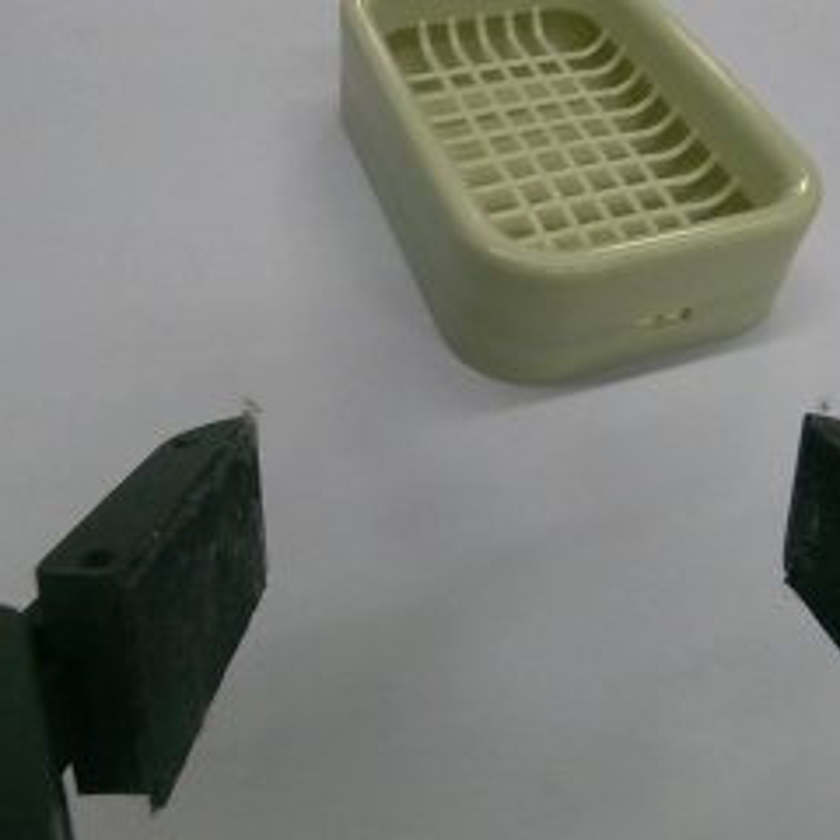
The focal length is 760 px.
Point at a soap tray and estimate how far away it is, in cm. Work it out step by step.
Pixel: (582, 176)
Edges: (376, 192), (820, 192)
Apparent span = 820 - 376 = 444 px
Actual span ≈ 10.2 cm
Depth = focal length × actual span / apparent span = 760 × 10.2 / 444 = 17.5 cm
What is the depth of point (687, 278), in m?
0.157
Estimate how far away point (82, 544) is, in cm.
6.9
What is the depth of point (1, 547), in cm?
13.8
